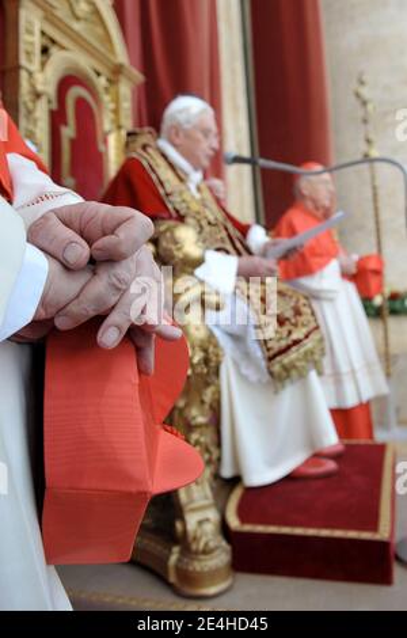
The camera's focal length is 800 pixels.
**Report the depth value at the elderly man seated. Reply in plain English.**
2.64 m from the camera.

**Can u tell how long the elderly man seated is
Reply in plain English.**
I'd guess 1.22 m.

